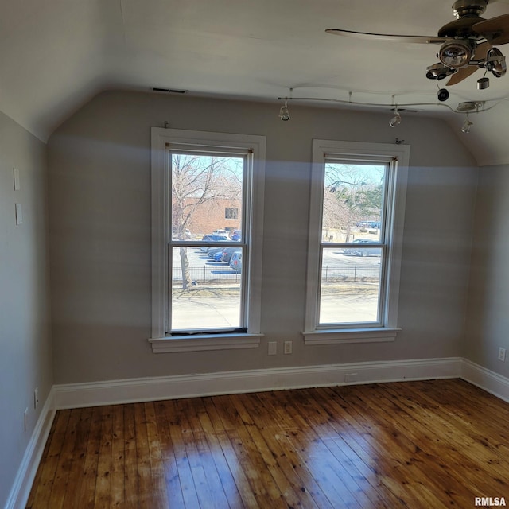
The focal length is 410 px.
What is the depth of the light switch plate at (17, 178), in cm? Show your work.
Opposite edges: (16, 168), (17, 191)
Physical size ≈ 12.2 cm
Apparent size = √((17 - 16)² + (191 - 168)²) = 23 px
Distance from the camera = focal length · physical size / apparent size = 410 · 12.2 / 23 = 217.5 cm
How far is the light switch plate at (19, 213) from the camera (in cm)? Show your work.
Opposite edges: (17, 203), (19, 225)
Physical size ≈ 12.2 cm
Apparent size = √((19 - 17)² + (225 - 203)²) = 22 px
Distance from the camera = focal length · physical size / apparent size = 410 · 12.2 / 22 = 227.4 cm
